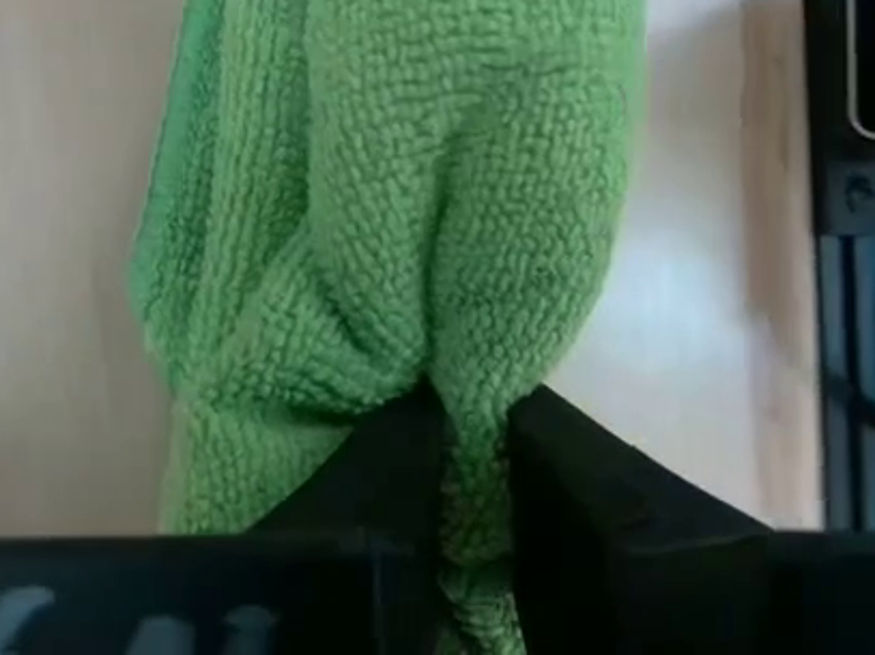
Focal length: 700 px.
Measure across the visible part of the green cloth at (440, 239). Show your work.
True size ≈ 6.3 cm
Edge pixels: (154, 178), (603, 274)
Apparent size = sqrt((603 - 154)^2 + (274 - 178)^2) = 459 px
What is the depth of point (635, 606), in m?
0.052
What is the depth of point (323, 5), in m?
0.084
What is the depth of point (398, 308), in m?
0.086
